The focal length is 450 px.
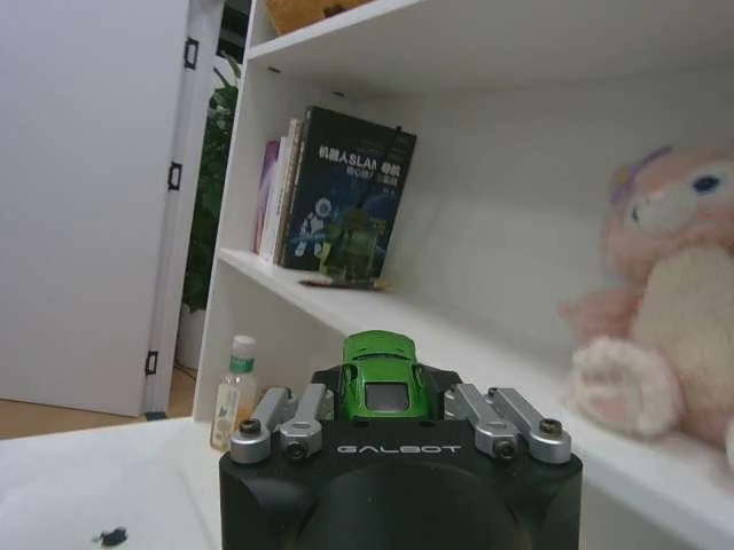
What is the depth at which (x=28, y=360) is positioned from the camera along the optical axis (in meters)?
2.06

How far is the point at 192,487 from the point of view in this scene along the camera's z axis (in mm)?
673

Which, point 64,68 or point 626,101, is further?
point 64,68

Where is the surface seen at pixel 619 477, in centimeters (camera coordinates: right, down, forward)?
(15.3, 11.9, 26.5)

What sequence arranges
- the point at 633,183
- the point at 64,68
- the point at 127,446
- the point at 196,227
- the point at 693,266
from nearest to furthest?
the point at 693,266 → the point at 633,183 → the point at 127,446 → the point at 64,68 → the point at 196,227

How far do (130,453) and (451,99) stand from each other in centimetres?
77.4

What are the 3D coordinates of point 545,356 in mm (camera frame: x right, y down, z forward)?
(200, 86, 490)

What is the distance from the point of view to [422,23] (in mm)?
476

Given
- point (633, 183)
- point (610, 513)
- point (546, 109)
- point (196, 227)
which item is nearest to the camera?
point (633, 183)

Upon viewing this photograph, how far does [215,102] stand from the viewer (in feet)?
7.68

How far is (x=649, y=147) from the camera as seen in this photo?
47.9cm

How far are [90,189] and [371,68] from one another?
1812 mm

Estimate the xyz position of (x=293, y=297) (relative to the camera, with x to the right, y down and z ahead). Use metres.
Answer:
(-0.090, 0.025, 0.585)

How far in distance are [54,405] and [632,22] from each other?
101.30 inches

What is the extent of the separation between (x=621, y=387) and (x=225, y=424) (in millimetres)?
652

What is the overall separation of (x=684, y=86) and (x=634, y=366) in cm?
33.1

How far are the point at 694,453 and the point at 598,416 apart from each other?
0.06 meters

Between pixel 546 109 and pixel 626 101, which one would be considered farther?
pixel 546 109

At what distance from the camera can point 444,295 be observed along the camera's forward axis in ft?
2.29

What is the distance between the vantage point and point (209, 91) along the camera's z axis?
2137 mm

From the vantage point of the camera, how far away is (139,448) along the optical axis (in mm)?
748

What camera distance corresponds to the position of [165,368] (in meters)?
2.29

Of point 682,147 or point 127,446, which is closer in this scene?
point 682,147
